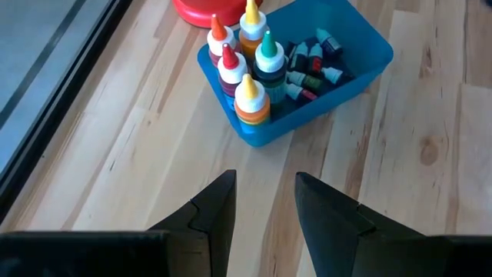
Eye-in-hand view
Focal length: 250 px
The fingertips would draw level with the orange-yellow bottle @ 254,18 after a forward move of 17 centimetres.
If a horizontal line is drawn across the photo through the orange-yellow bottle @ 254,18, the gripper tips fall below it.
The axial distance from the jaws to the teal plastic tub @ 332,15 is 25 centimetres.
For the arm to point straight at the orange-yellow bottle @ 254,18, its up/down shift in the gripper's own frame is 8 centimetres up.
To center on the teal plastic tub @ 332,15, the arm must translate right.
